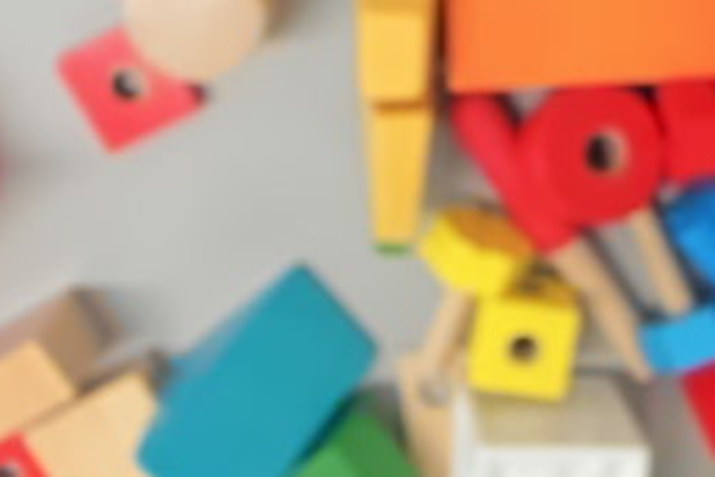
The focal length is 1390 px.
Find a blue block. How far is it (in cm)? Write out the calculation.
Location: (249, 398)
Edges: (196, 348), (310, 448)
Span in the image = √((310 − 196)² + (448 − 348)²) = 152 px
Real span ≈ 5.1 cm
Depth = focal length × real span ÷ span in the image = 1390 × 5.1 ÷ 152 = 46.6 cm
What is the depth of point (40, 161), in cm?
47.1
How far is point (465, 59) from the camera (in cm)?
44.1
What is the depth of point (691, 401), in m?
0.467
